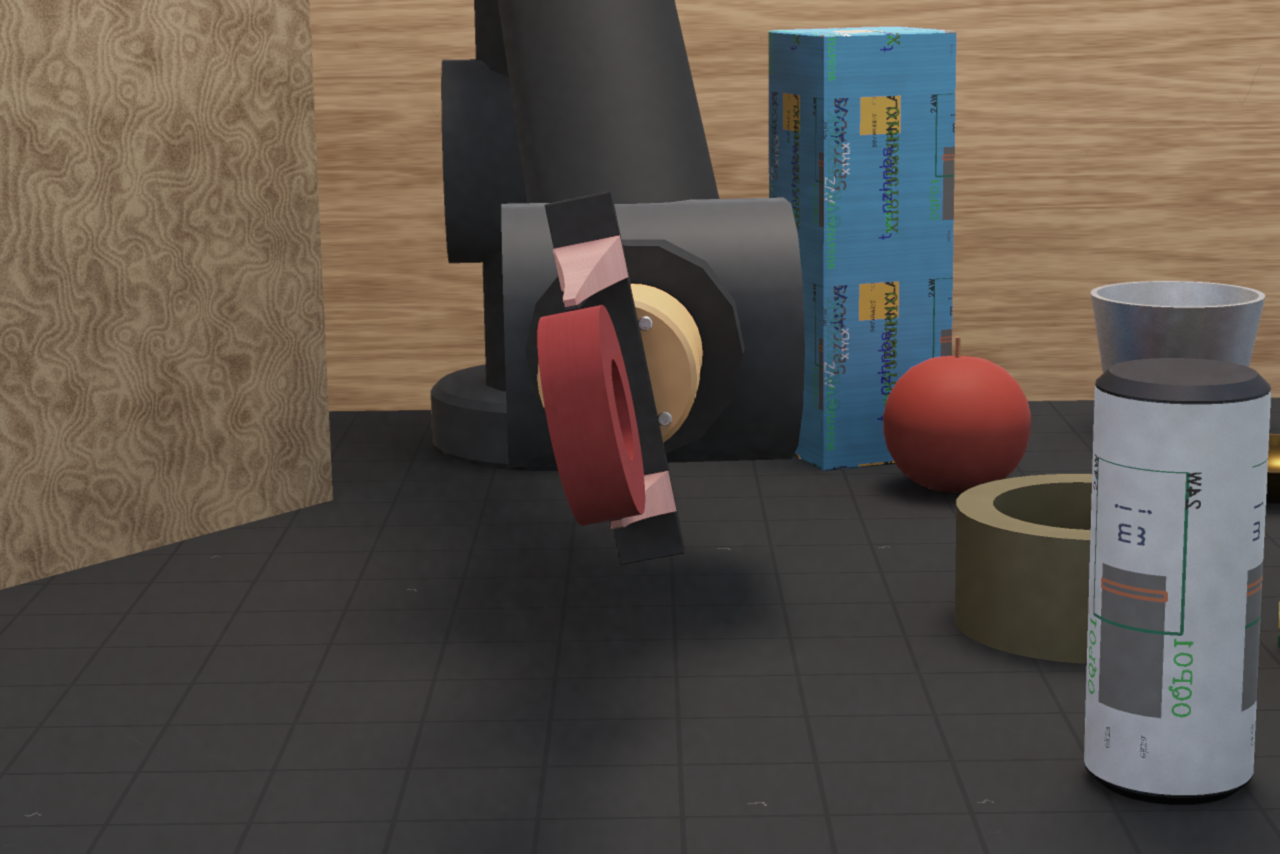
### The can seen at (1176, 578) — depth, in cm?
67.2 centimeters.

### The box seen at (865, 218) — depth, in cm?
111.4 centimeters.

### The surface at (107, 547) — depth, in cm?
98.8 centimeters.

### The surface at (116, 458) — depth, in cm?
98.6 centimeters.

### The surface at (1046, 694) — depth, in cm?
79.5 centimeters.

